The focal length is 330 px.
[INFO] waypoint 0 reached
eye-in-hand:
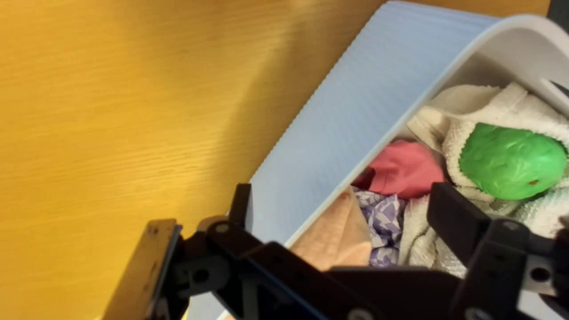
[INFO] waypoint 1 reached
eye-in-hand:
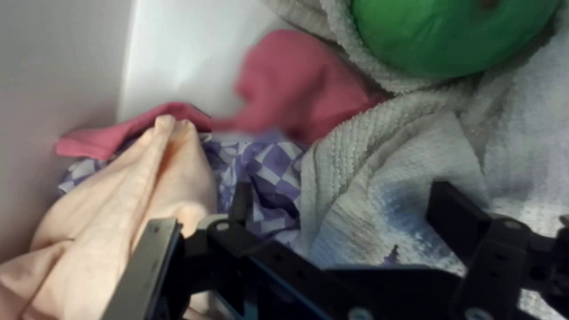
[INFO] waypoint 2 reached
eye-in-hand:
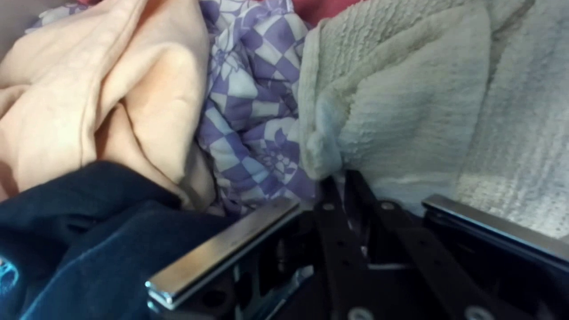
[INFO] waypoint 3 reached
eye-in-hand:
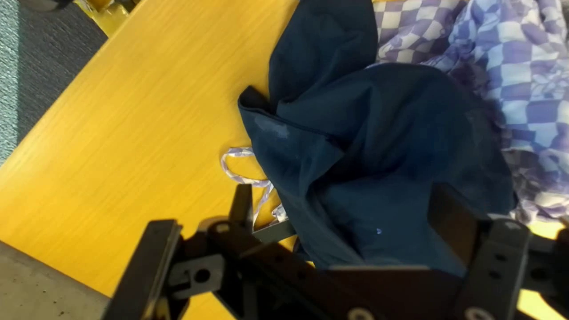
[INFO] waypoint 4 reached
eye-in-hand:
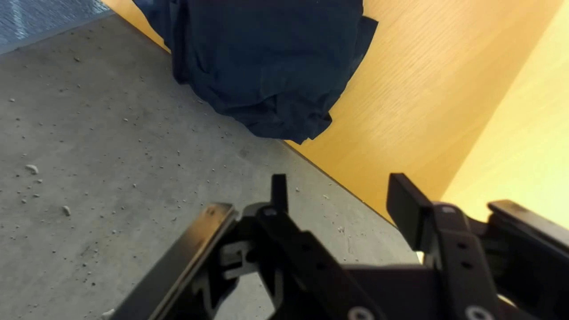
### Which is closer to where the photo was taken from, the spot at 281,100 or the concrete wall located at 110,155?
The concrete wall located at 110,155

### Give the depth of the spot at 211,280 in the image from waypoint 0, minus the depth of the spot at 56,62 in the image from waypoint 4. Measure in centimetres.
-23.2 centimetres

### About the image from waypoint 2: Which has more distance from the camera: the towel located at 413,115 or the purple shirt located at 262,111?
The purple shirt

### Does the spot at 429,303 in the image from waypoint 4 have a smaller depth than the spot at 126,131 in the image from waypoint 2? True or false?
True

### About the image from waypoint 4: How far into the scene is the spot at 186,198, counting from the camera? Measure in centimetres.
35.4 centimetres

